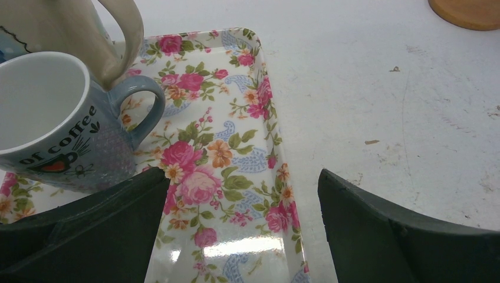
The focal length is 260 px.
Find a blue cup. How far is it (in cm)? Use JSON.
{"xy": [68, 145], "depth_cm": 13.0}
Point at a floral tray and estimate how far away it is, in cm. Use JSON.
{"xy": [228, 238], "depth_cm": 18.0}
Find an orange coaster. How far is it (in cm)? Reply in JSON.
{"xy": [471, 14], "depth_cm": 28.1}
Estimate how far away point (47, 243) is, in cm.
6.3
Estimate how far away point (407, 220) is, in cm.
7.5
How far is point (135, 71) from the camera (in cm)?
26.1
